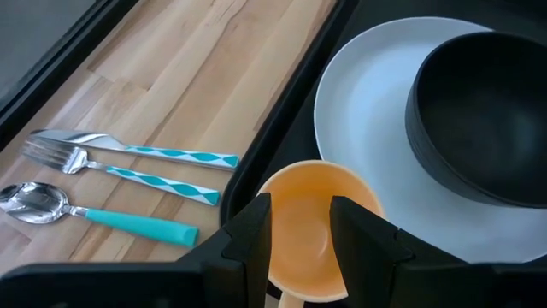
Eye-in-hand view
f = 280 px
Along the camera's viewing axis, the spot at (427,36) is 31.4 cm out.
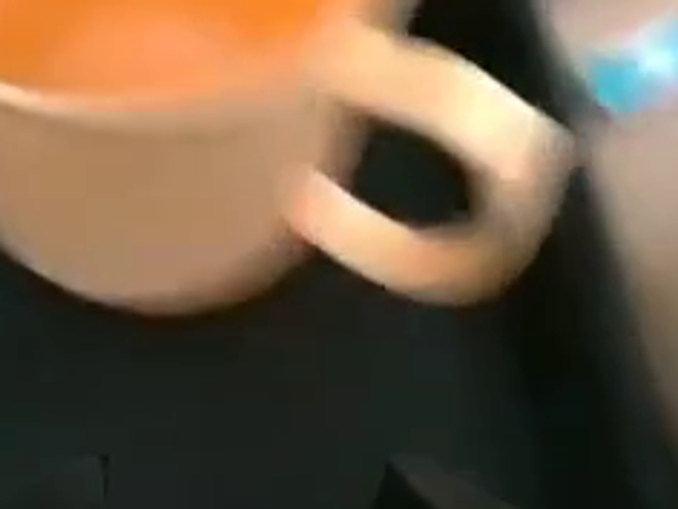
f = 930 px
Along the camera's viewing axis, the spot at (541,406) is 21.2 cm out.
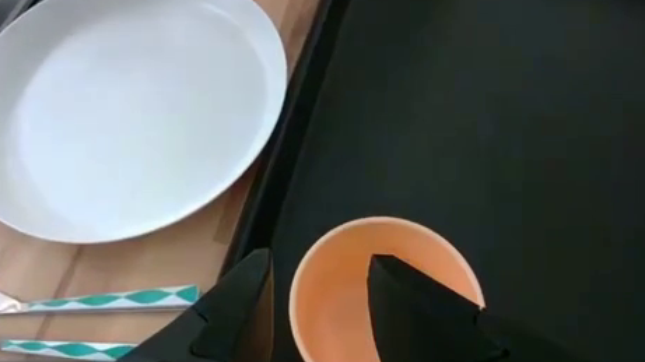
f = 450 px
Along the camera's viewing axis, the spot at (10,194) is 32.0 cm out.
